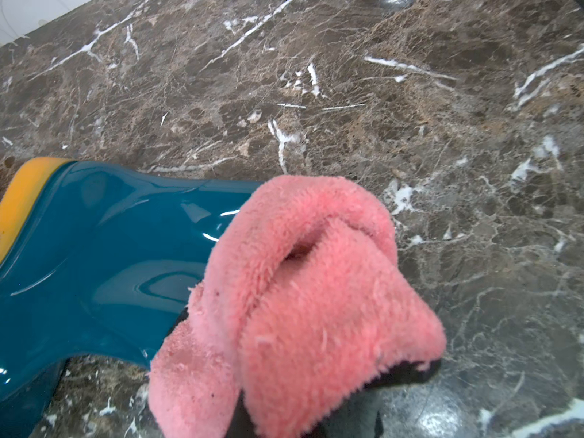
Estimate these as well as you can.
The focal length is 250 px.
- Give the depth of pixel (354, 149) relative to the camera. Measure in centimeters.
- 22.9 cm
- What's the length of the vector from pixel (252, 115) to pixel (363, 331), in centimeters?
- 23.6 cm
- is pixel (363, 331) nearer to camera compared to pixel (252, 115)
- yes
- quick check: pixel (447, 207) or pixel (20, 93) closer to cam?
- pixel (447, 207)
- Calculate the distance from pixel (20, 93) to pixel (354, 149). Measure in centimeters.
- 47.1 cm
- I want to know how far pixel (365, 147) is from the camera. Measure in centimeters.
- 22.8 cm
